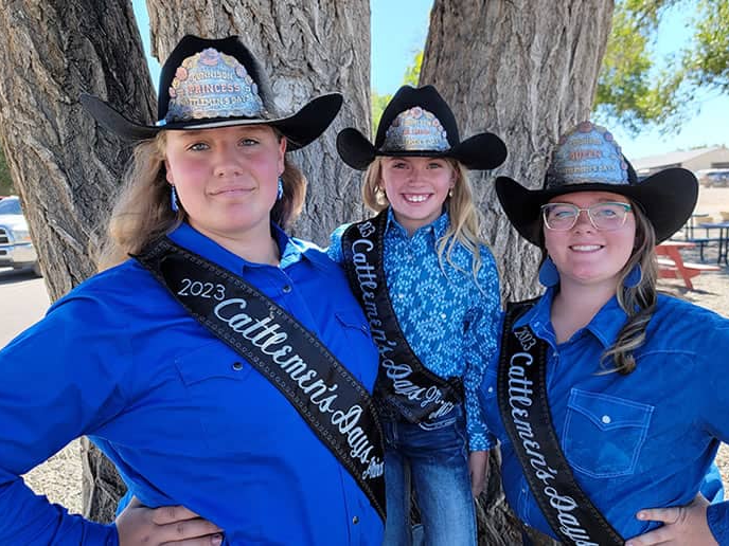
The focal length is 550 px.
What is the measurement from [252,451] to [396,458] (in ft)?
3.70

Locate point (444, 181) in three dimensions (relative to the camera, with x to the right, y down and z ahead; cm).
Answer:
(36, -41, 249)

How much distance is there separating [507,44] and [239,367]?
2476 millimetres

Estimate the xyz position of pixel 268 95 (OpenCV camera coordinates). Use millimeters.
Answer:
(-324, -600, 1885)

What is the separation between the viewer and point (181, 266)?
1.69 m

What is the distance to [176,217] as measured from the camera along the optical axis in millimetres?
1885

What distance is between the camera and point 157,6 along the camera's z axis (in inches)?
104

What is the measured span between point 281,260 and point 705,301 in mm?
10122

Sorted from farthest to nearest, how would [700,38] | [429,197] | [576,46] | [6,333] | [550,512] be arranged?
[700,38] > [6,333] > [576,46] > [429,197] > [550,512]

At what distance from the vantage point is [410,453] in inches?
96.8

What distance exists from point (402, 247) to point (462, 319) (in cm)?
42

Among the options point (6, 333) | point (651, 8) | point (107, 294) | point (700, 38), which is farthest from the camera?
point (700, 38)

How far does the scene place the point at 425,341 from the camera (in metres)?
2.40

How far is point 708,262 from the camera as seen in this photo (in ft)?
46.6

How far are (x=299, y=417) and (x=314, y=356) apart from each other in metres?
0.19

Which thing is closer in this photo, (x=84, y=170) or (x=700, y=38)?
(x=84, y=170)

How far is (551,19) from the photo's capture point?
304 centimetres

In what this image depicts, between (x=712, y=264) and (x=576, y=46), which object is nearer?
(x=576, y=46)

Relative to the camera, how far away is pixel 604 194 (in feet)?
6.21

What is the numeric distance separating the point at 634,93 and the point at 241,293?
30.5m

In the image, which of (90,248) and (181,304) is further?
(90,248)

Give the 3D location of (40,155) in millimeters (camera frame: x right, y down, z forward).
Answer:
(-1548, -565, 2698)

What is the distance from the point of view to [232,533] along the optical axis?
154 cm
